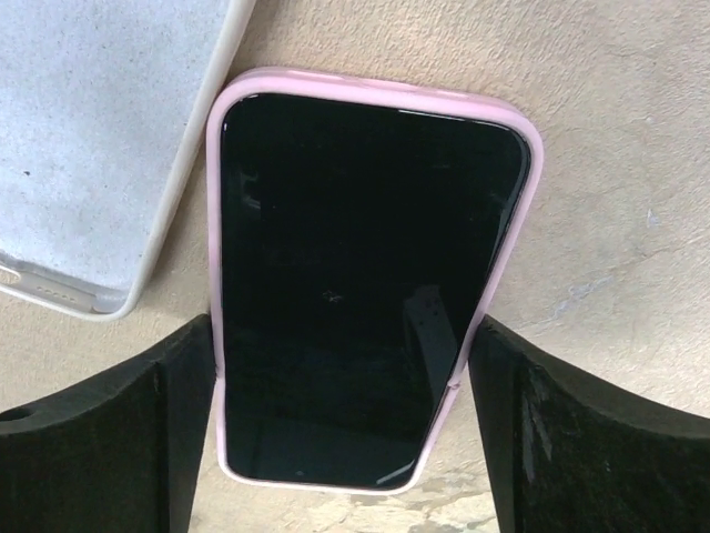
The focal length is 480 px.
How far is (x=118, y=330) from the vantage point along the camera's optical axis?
152mm

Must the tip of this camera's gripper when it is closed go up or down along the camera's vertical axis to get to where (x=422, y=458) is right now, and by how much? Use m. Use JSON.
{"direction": "down", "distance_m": 0.052}

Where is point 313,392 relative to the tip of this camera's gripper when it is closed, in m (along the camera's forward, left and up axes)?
(0.004, 0.010, -0.022)

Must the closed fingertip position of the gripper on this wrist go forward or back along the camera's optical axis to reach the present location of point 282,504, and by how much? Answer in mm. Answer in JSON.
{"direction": "forward", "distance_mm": 64}

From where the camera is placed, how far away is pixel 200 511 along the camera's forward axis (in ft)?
0.711

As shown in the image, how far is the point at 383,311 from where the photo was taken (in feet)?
0.444

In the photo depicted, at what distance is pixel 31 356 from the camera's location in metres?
0.159

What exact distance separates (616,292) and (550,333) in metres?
0.023

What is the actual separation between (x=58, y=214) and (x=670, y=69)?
0.153m

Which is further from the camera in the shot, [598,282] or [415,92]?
[598,282]

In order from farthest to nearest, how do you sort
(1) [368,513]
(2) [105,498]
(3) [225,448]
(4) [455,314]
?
(1) [368,513], (3) [225,448], (4) [455,314], (2) [105,498]

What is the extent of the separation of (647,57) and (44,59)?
0.432 feet

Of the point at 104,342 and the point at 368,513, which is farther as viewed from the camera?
the point at 368,513

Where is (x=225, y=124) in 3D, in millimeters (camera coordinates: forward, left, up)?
(106, 28, 31)

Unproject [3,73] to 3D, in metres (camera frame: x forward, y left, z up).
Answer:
(0.105, 0.078, 0.043)

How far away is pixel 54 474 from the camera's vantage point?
0.062 metres

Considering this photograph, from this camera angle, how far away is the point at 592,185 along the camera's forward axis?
124 millimetres

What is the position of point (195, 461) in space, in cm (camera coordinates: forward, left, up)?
(12.0, 4.0, -4.9)

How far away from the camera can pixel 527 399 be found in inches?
3.81

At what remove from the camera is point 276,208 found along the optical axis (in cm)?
11.7

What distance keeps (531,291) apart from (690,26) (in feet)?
0.241

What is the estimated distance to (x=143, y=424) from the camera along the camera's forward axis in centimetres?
8.9

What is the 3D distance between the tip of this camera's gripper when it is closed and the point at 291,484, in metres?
0.076

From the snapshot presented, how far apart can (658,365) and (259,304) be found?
0.441ft

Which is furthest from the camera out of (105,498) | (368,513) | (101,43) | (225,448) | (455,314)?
(368,513)

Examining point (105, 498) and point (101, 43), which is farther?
point (101, 43)

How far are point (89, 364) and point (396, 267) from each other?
112 mm
